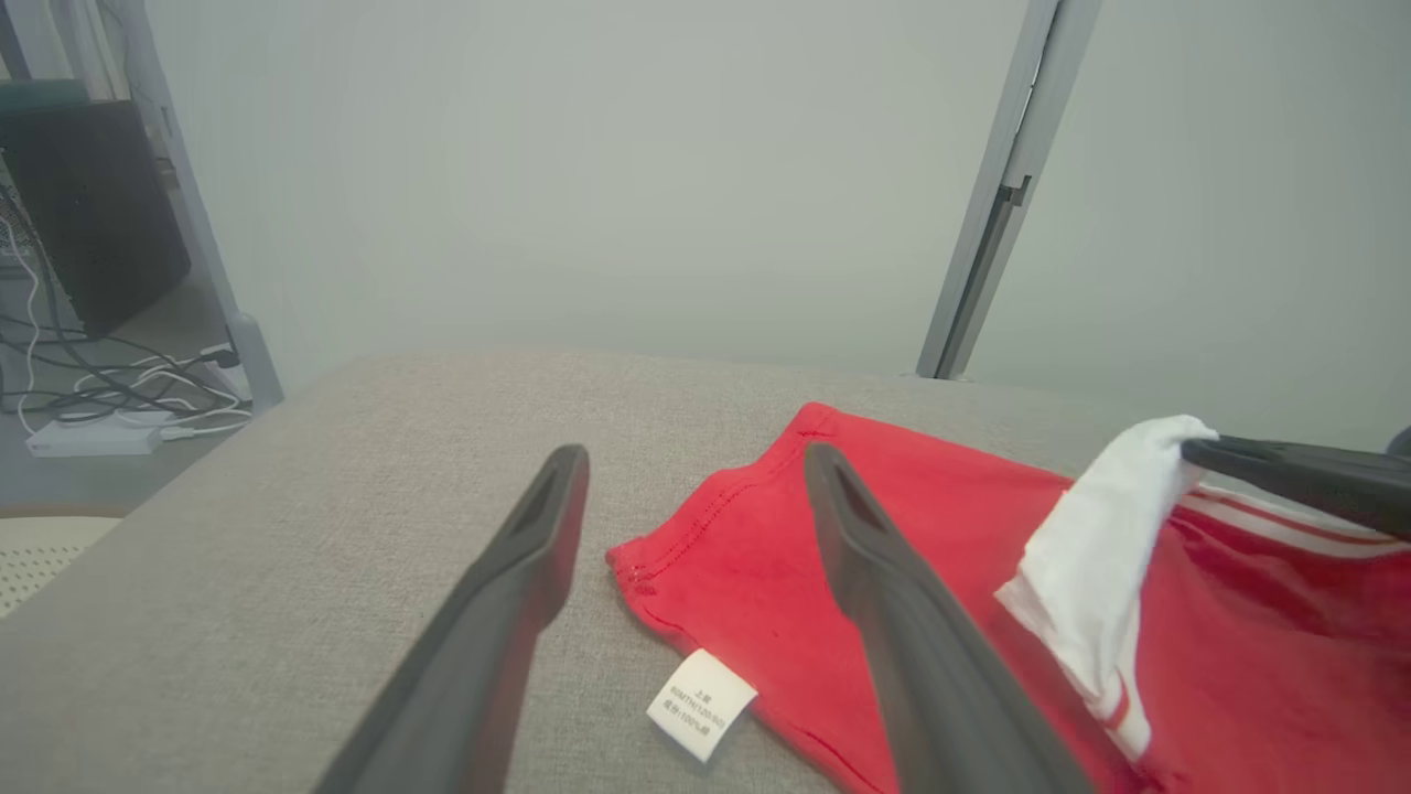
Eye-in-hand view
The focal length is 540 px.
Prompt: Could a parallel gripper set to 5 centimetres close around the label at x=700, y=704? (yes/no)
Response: yes

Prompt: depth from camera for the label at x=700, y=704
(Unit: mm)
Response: 179 millimetres

